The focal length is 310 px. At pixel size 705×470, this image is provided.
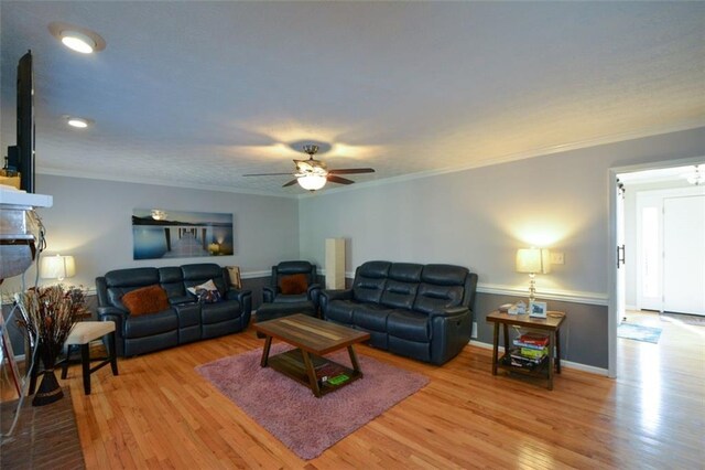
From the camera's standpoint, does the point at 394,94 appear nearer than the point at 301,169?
Yes

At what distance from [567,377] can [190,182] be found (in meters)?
5.51

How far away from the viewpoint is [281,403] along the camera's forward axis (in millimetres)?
2652

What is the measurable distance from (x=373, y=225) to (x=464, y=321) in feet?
6.95

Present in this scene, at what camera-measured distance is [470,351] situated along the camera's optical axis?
12.6ft

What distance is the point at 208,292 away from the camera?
451cm

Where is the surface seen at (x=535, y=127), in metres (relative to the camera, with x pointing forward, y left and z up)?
(2.74, -1.63, 0.95)

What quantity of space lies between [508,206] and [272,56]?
318 centimetres

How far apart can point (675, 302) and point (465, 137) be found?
17.7 feet

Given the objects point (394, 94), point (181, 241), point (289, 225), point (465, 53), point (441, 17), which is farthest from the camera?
point (289, 225)

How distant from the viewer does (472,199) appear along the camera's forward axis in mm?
4035

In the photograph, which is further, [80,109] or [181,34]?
[80,109]

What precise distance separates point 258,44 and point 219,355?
3456 mm

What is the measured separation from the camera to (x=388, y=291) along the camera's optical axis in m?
4.43

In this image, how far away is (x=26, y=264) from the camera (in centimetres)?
112

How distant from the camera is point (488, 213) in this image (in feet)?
12.8

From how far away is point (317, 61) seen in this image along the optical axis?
1669 millimetres

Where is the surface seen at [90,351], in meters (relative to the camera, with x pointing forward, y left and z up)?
(3.61, 3.06, -1.36)

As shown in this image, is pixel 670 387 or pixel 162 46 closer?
pixel 162 46

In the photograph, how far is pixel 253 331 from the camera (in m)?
4.70

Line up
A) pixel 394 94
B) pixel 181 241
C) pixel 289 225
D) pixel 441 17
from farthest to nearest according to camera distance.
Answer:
pixel 289 225, pixel 181 241, pixel 394 94, pixel 441 17

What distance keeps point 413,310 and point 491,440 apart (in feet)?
6.26

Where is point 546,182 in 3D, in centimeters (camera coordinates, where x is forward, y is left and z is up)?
(344, -216, 58)
